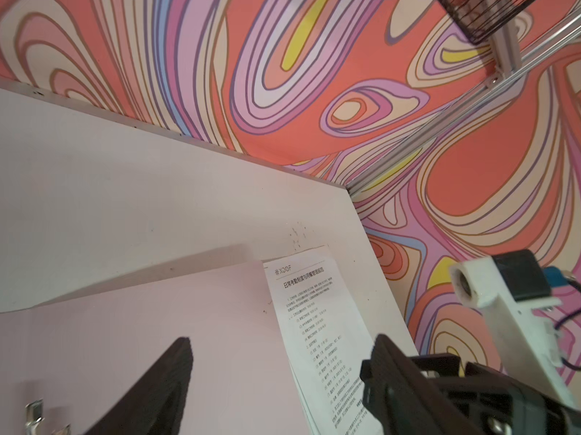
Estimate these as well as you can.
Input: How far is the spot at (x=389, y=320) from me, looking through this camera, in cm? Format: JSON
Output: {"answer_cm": 58.4}
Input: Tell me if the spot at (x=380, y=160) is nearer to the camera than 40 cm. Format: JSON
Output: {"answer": false}
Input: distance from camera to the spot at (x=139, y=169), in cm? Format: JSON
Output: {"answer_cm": 34.1}
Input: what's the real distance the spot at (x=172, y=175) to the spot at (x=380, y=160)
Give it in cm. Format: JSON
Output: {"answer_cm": 60.1}
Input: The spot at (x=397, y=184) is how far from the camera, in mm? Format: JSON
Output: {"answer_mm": 737}
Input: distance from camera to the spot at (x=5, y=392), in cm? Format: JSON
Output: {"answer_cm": 18.0}
